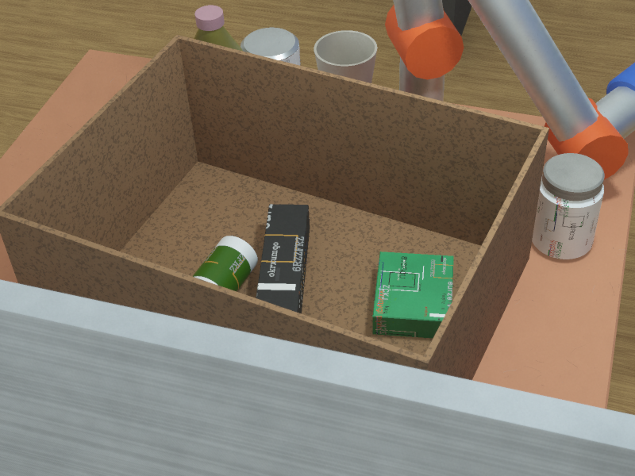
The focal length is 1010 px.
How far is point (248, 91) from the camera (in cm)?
105.5
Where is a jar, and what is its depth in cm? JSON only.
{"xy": [568, 205], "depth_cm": 97.8}
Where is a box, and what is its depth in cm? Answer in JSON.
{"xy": [412, 293], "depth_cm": 96.9}
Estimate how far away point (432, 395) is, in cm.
49.4
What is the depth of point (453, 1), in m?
2.375
